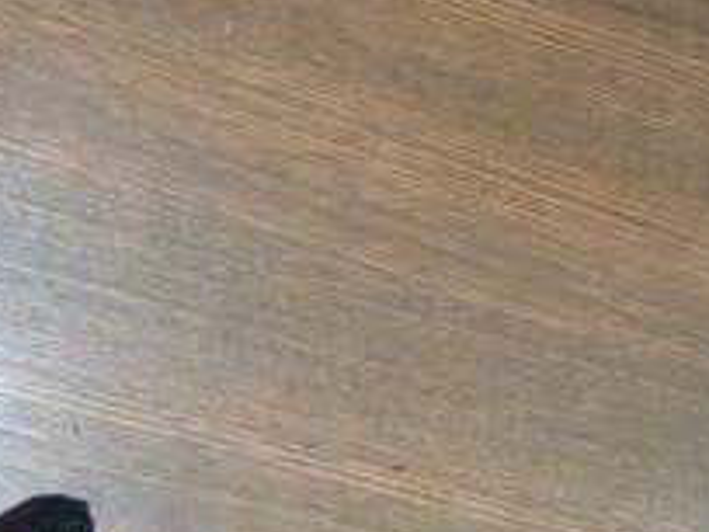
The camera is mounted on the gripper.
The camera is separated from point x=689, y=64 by 33.7 cm.
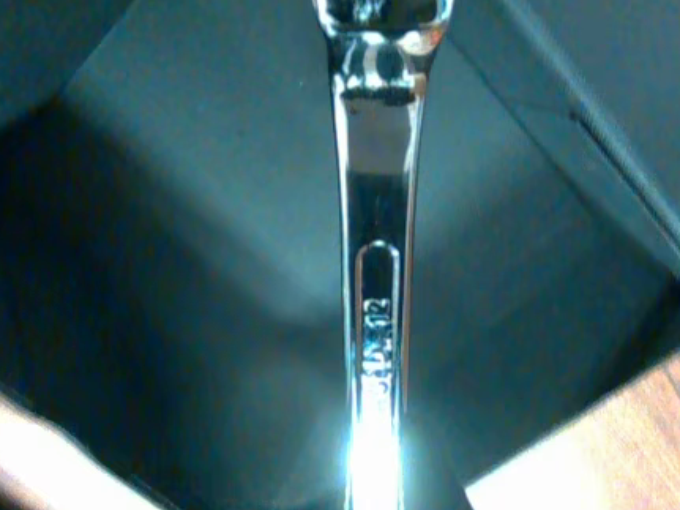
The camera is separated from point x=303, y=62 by 19.6 cm.
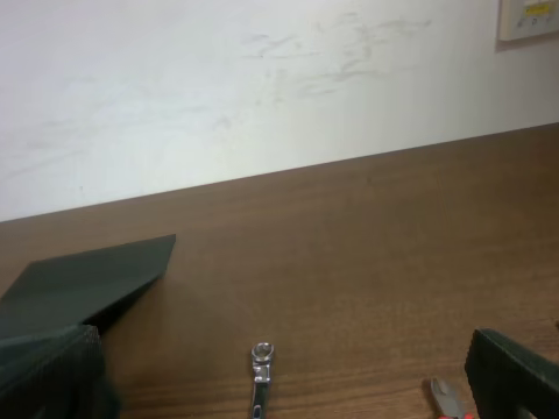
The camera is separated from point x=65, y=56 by 55.3 cm.
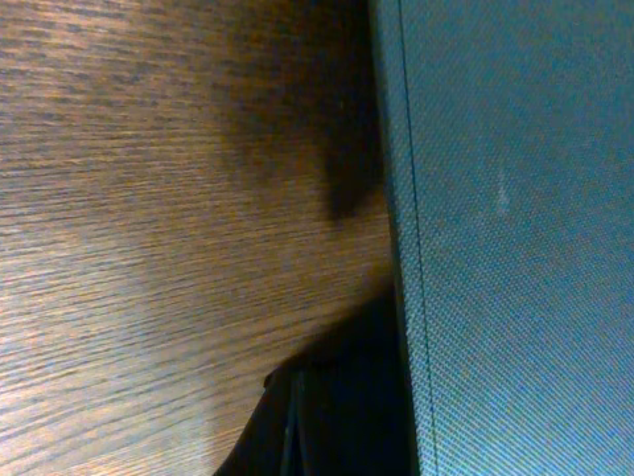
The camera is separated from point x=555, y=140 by 8.4 cm.
